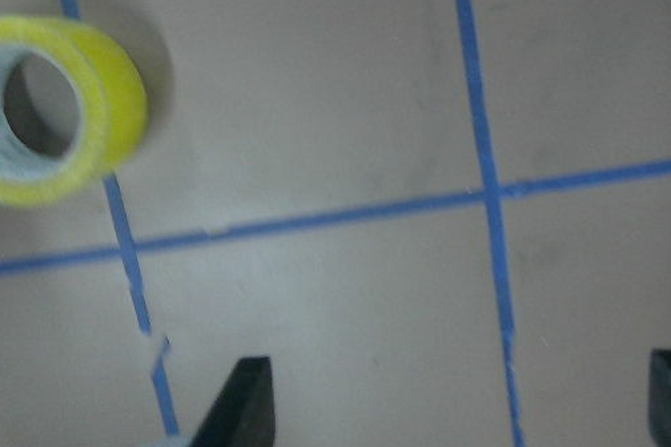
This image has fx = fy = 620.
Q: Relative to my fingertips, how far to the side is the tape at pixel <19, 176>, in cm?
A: For the tape at pixel <19, 176>: 24.3 centimetres to the left.
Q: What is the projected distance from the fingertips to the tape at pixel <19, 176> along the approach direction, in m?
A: Looks like 0.204 metres.
